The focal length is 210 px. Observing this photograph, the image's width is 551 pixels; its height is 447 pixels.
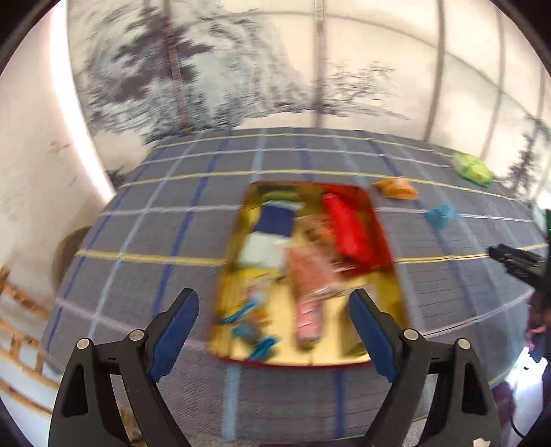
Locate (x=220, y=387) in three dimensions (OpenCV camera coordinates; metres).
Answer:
(-0.052, 0.150, 0.162)

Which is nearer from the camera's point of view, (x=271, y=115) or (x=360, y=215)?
(x=360, y=215)

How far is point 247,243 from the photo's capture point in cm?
26.2

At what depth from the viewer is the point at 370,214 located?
0.27 metres

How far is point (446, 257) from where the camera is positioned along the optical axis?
25.1 centimetres

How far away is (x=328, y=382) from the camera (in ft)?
0.53

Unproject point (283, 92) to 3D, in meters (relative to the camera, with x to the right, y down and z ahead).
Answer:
(0.032, -0.495, 0.622)

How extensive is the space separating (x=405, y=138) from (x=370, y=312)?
0.76 meters

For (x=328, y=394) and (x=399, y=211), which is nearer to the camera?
(x=328, y=394)

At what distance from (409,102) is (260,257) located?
841mm

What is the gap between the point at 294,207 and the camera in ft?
1.02

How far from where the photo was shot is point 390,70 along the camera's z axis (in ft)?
1.67

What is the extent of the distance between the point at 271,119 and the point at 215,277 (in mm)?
650

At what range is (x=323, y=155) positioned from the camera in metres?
0.46

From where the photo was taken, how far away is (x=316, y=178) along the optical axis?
394 mm

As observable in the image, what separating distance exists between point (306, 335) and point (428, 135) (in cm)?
96.1

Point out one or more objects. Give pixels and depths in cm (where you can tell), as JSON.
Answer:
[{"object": "wooden chair", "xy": [17, 303]}, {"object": "white wall", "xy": [31, 155]}, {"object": "painted screen", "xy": [241, 69], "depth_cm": 54.5}]

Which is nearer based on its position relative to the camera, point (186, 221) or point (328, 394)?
point (328, 394)
